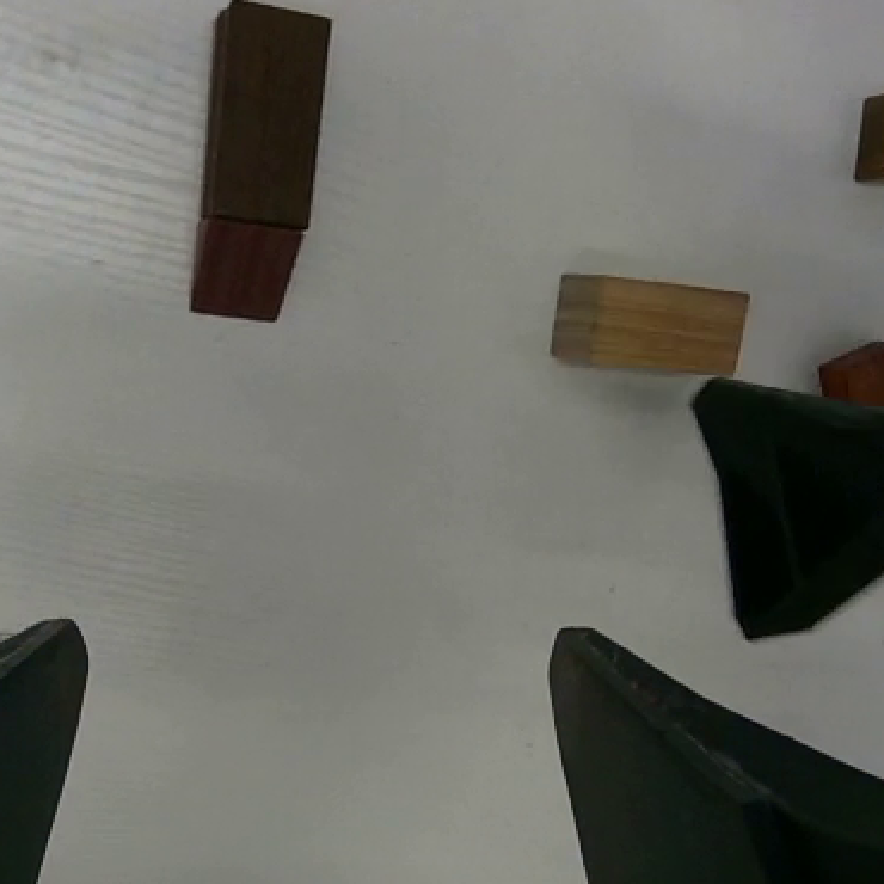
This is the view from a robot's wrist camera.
Taking its longest dimension, the dark brown block located at (273, 48) measures about 59 mm.
For the dark brown block located at (273, 48), the width is 32 mm.
Measured from the camera, the closer of the reddish-brown cube located at (868, 376) and the dark brown block located at (273, 48) is the dark brown block.
A string stretched from the reddish-brown cube located at (868, 376) to the dark brown block located at (273, 48) would measure 258 mm.
